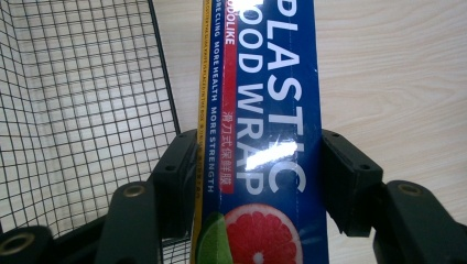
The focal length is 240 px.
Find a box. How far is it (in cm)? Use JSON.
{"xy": [260, 226], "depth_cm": 7.9}
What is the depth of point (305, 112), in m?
0.093
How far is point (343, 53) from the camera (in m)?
0.320
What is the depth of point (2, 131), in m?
0.247
